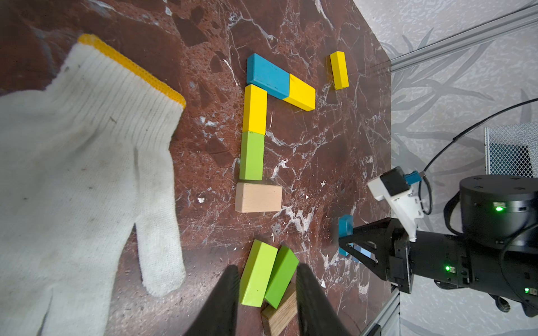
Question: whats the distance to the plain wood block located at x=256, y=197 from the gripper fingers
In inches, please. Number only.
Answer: 4.5

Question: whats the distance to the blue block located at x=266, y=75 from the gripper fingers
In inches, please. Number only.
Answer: 7.8

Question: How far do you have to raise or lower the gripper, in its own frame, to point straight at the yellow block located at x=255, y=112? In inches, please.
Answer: up: 1.7

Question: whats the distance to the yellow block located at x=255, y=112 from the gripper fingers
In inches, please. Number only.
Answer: 6.3

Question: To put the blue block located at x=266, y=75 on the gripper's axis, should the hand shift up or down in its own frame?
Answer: up

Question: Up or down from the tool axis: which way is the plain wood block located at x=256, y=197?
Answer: down

